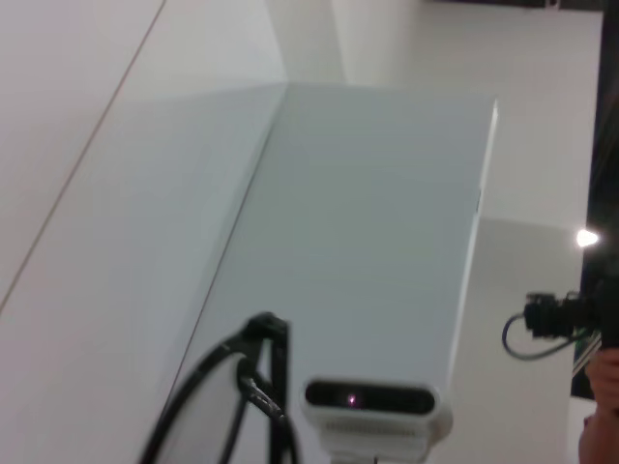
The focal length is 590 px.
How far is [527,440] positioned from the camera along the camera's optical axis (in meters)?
1.541

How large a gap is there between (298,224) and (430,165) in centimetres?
23.2

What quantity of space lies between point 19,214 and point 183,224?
286mm

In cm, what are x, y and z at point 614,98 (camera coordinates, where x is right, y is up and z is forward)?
(151.4, 66.5, 289.1)

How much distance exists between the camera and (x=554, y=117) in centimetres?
202.2

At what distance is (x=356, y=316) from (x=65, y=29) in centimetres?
51.7

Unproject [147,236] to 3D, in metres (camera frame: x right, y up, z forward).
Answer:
(-0.191, -0.002, 0.724)

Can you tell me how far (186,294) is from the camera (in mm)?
839

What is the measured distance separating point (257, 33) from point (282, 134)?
17.2 centimetres

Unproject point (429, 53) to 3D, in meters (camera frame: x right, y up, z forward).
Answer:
(0.483, 0.691, 2.259)

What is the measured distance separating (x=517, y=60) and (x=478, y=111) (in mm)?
1360

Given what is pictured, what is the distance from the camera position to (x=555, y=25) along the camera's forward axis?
2221 mm

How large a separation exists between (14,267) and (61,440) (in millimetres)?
218

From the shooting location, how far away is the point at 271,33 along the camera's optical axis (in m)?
1.014

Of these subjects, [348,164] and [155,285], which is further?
[348,164]

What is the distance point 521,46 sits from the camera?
220.0cm

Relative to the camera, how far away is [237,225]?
946 millimetres

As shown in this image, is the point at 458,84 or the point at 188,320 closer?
the point at 188,320

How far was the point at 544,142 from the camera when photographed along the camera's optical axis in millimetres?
1981

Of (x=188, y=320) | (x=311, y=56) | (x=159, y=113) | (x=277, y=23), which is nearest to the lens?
(x=159, y=113)

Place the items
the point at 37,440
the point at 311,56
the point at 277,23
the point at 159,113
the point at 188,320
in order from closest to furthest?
the point at 37,440, the point at 159,113, the point at 188,320, the point at 277,23, the point at 311,56

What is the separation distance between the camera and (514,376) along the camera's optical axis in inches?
64.11

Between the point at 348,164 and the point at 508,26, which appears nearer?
the point at 348,164
